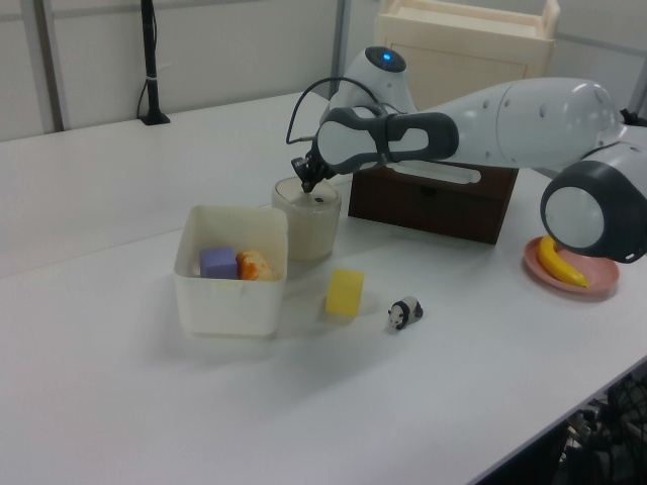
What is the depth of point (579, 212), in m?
0.624
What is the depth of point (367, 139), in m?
0.864
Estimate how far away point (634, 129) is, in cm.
70.3
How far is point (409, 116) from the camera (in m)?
0.813
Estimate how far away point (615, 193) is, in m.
0.612
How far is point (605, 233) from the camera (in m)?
0.620
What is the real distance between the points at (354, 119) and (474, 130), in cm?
19.0
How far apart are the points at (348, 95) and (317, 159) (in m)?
0.173
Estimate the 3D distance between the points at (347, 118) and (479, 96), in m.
0.201
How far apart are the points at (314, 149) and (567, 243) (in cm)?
56.1
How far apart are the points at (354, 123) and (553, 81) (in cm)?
27.9
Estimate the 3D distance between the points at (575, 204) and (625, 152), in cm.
9.0
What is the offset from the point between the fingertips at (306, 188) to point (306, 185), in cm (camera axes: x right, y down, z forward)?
0.1, -0.4, -2.4
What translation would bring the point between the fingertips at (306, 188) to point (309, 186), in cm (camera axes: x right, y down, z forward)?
0.7, -0.2, -2.5
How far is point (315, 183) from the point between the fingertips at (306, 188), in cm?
3.3
